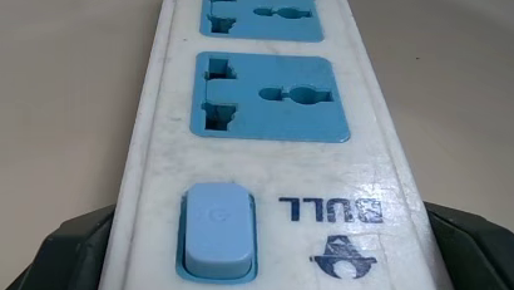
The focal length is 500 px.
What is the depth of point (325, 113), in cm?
10.5
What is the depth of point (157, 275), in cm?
7.6
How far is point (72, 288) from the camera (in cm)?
6.8
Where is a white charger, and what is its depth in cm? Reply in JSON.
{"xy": [275, 289], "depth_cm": 7.5}
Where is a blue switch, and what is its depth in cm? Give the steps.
Location: (220, 215)
Edges: (184, 231), (253, 231)
Apparent size = 253 - 184 = 69 px
Physical size ≈ 1.1 cm
Depth = focal length · physical size / apparent size = 500 · 1.1 / 69 = 8.0 cm
